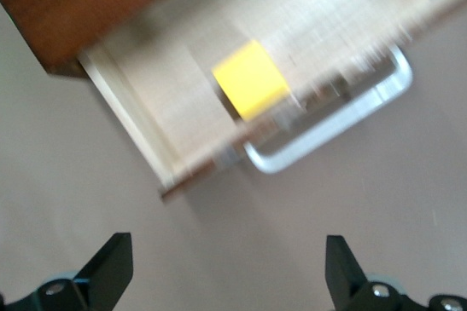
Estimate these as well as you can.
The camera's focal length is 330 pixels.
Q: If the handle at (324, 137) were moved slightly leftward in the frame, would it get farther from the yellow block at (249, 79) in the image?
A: No
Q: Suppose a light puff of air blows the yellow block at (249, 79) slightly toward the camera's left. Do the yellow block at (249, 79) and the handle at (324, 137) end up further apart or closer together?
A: Further apart
